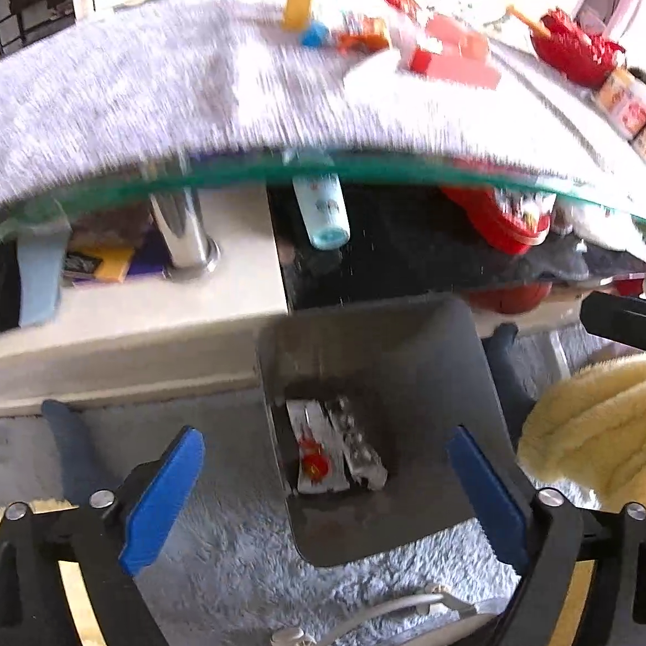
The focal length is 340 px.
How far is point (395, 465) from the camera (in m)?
0.430
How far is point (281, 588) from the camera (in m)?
0.365
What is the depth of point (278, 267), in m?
0.293
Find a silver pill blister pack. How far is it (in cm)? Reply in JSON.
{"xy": [356, 439], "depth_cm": 44.1}
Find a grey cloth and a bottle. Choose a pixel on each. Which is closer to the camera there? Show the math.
Grey cloth: at (106, 102), depth: about 12.4 cm
Bottle: at (321, 213), depth: about 28.8 cm
Compare the depths: 12.4 < 28.8
Closer: grey cloth
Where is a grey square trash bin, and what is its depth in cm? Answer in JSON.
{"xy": [415, 345], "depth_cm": 27.9}
